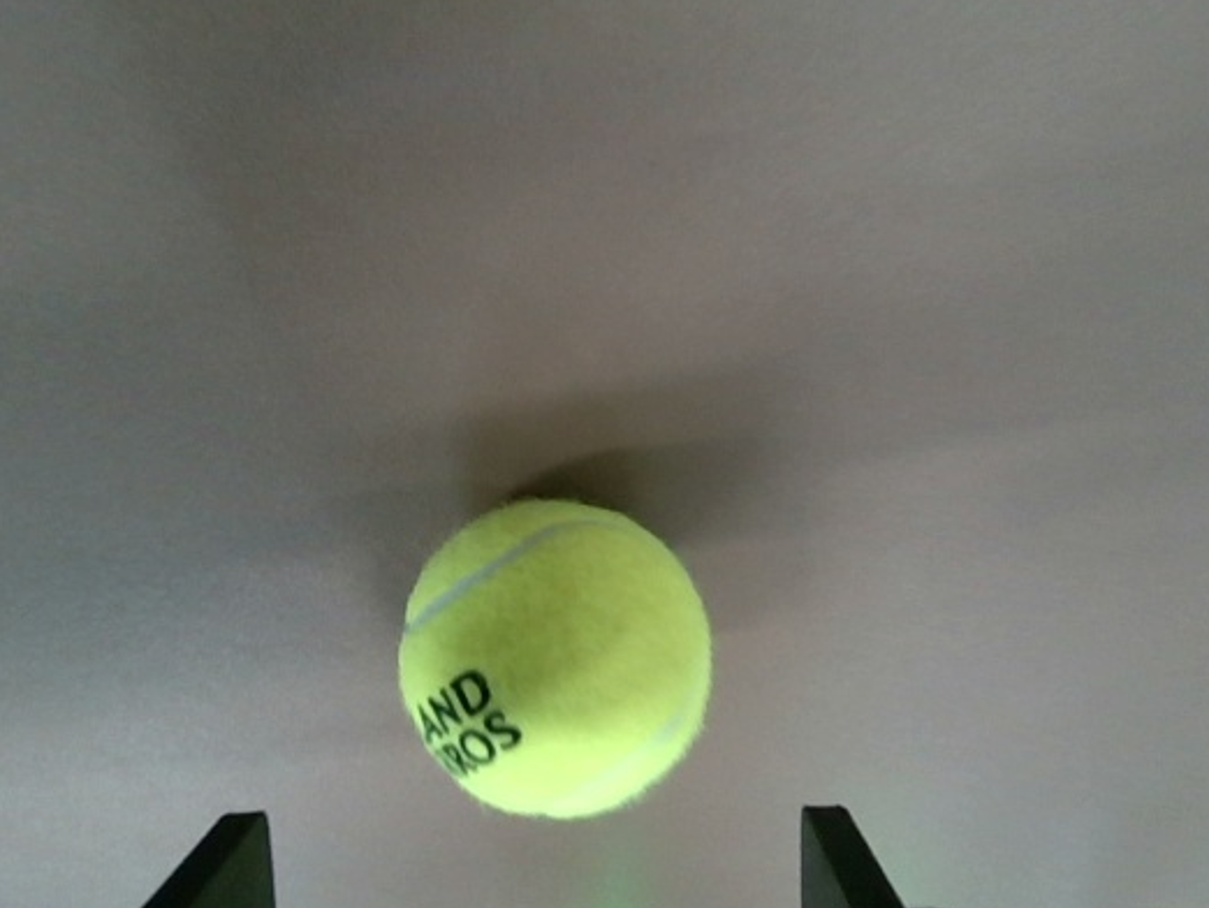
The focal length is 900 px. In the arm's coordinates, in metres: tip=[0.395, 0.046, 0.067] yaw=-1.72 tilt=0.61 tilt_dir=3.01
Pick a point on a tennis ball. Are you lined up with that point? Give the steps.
Tennis ball: pixel (557, 668)
Where the gripper would land, going straight down: (537, 791)
Gap right in the image ≈ 0.004 m
Gap up in the image ≈ 0.024 m
Image right, in the arm's axes = (cos(yaw), sin(yaw)) = (cos(-1.72), sin(-1.72)) = (-0.149, -0.989)
Image up, in the arm's axes = (-sin(yaw), cos(yaw)) = (0.989, -0.149)
Move = gap right × image right + gap up × image up = 0.004 × (-0.149, -0.989) + 0.024 × (0.989, -0.149) = (0.023, -0.008) m
Target = tip + move = (0.395, 0.046) + (0.023, -0.008) = (0.418, 0.038) m
Distance to move = √(0.023² + (-0.008)²) = 0.024 m
Lined up (within 0.02 m)? 0.024 ≥ 0.02, so no
